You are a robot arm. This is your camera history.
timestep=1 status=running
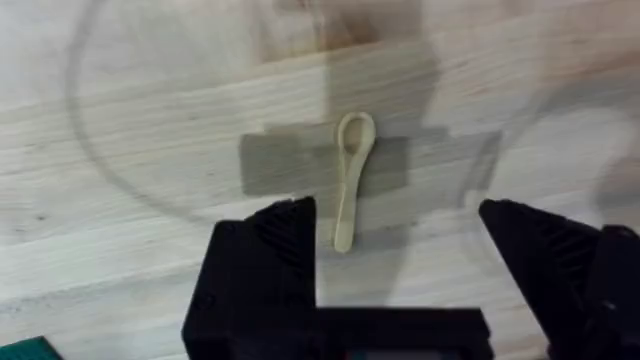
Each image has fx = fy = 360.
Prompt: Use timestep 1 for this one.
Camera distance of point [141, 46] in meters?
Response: 0.216m

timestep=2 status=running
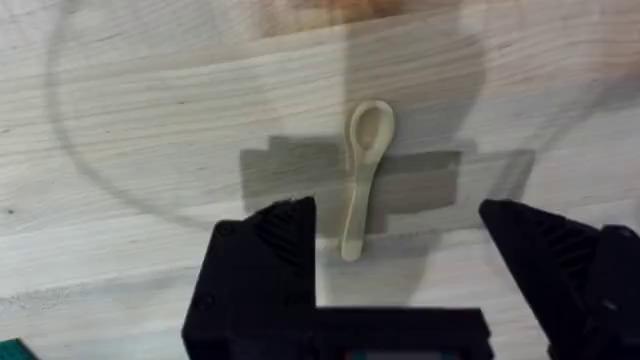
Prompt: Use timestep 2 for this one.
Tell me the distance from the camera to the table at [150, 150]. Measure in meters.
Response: 0.213m

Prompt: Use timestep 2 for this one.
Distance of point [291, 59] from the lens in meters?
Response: 0.194m

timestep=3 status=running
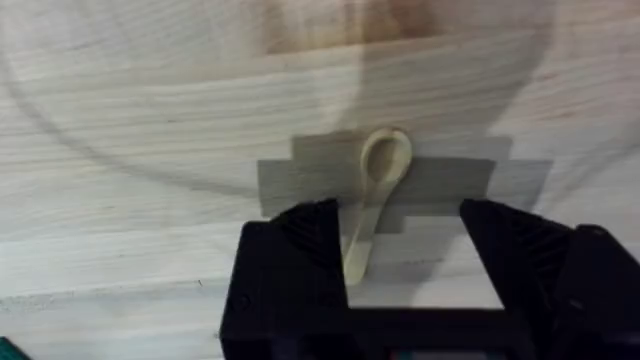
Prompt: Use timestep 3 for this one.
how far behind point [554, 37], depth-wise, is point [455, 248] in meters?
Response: 0.068m

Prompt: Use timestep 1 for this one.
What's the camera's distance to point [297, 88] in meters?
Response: 0.233m

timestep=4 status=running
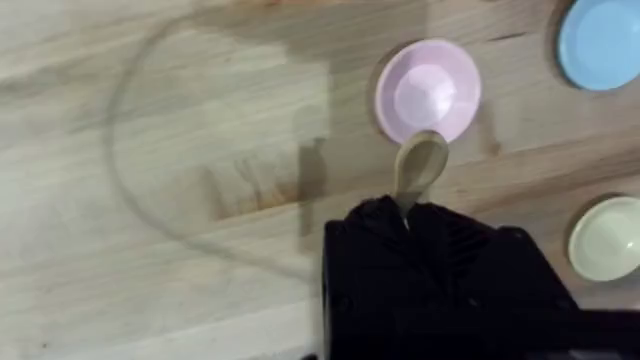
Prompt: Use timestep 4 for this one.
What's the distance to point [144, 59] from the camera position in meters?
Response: 0.260m

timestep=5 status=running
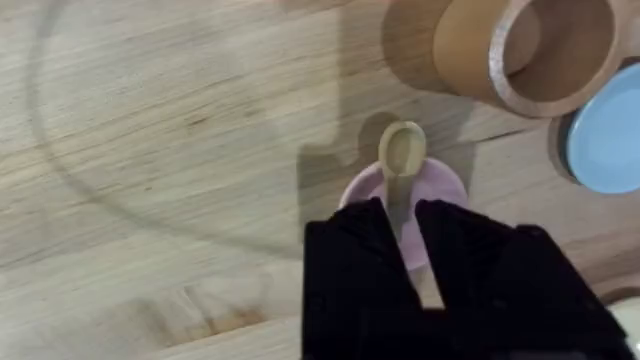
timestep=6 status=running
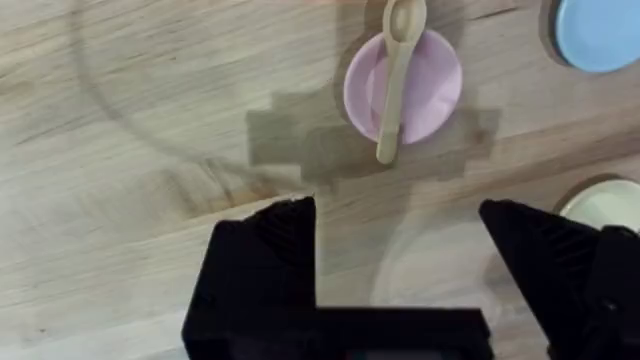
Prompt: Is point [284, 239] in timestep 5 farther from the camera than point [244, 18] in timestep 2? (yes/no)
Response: Yes

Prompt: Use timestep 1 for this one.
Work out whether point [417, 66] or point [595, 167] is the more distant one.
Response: Point [595, 167]

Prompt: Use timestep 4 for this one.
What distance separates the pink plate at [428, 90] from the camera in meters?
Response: 0.276m

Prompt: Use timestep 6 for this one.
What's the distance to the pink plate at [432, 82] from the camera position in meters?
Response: 0.246m

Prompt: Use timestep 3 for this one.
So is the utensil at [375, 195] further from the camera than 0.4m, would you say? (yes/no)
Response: No

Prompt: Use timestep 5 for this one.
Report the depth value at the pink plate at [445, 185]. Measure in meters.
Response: 0.216m

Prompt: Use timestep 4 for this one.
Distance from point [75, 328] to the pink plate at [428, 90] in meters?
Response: 0.356m

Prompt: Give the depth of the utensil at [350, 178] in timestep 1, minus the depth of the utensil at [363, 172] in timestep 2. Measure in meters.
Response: 0.038m

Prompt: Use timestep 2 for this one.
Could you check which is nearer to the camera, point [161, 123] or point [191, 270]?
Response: Point [161, 123]

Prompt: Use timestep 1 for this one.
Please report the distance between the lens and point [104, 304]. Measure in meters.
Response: 0.291m

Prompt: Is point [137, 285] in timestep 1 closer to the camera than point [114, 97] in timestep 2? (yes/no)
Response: No

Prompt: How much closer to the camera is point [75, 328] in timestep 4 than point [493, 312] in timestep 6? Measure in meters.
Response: 0.051m

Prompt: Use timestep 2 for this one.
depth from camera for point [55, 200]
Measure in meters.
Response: 0.225m

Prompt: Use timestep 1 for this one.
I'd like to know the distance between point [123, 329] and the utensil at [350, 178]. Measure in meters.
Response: 0.228m

